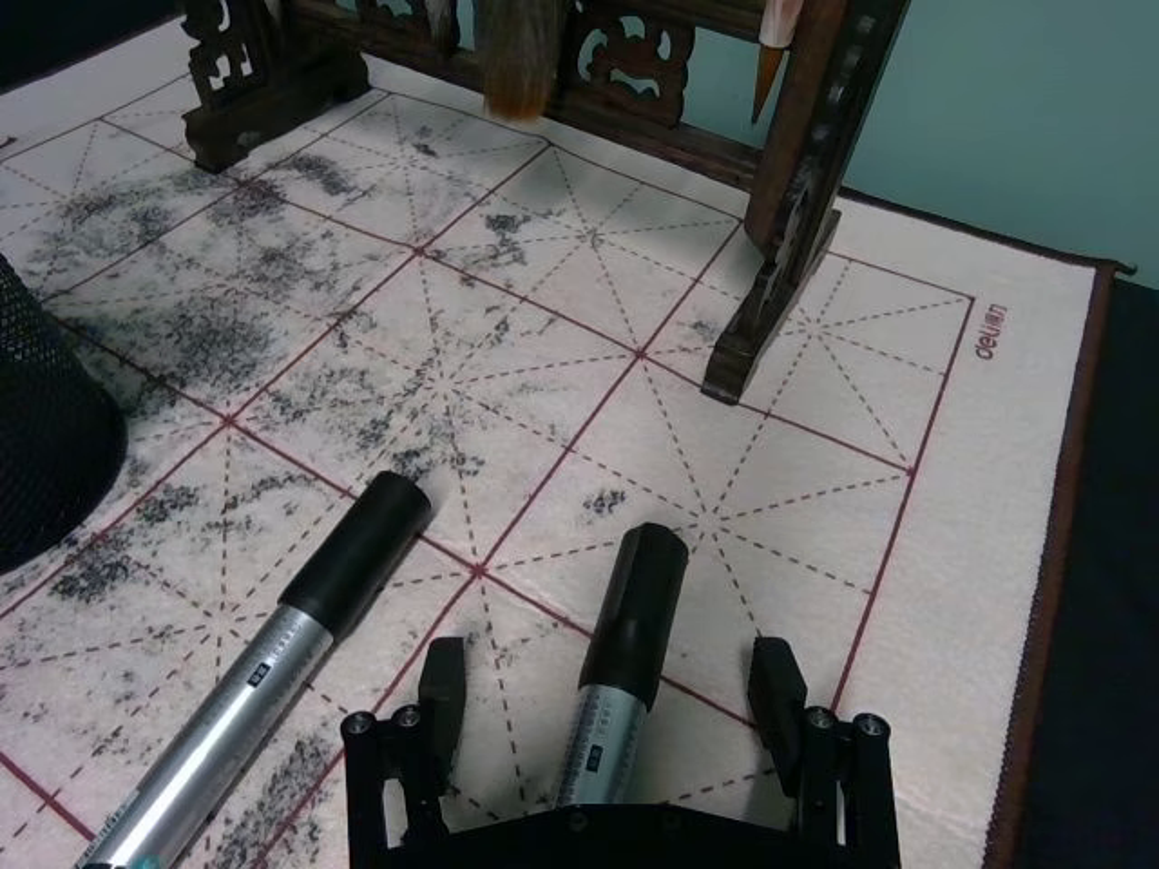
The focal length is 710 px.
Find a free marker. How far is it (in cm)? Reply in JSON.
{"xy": [299, 661], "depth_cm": 17.4}
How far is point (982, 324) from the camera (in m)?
0.271
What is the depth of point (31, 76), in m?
0.359
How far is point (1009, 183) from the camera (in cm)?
30.5
